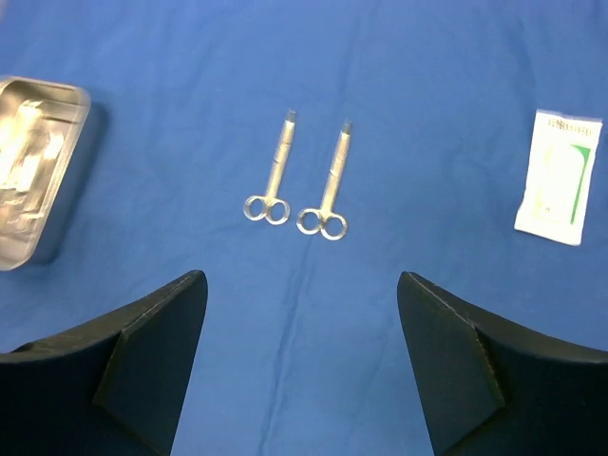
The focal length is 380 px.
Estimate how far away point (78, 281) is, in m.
0.458
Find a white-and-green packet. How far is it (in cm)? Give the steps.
Location: (560, 175)
Edge pixels: (546, 238), (569, 117)
Span in the image = sqrt((569 - 546)^2 + (238 - 117)^2) = 123 px
True span ≈ 12.6 cm
Distance from the camera = focal length * true span / span in the image = 380 * 12.6 / 123 = 38.9 cm
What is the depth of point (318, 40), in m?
0.455
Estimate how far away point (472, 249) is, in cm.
36.9
